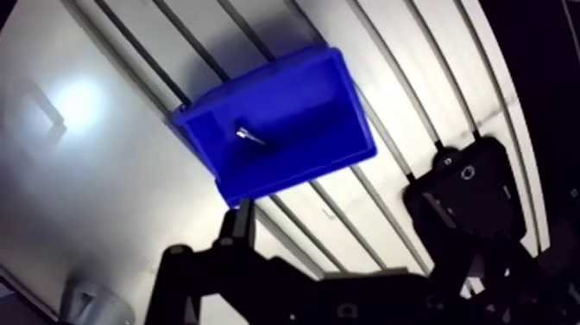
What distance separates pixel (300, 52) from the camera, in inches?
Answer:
about 11.5 inches
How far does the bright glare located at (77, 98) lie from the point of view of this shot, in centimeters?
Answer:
about 33.3 centimeters
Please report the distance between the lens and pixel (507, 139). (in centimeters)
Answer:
about 34.8 centimeters
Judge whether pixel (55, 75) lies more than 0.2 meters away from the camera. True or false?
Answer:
true
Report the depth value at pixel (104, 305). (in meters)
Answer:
about 0.474 meters
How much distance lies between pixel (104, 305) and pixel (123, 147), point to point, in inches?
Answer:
about 12.0 inches
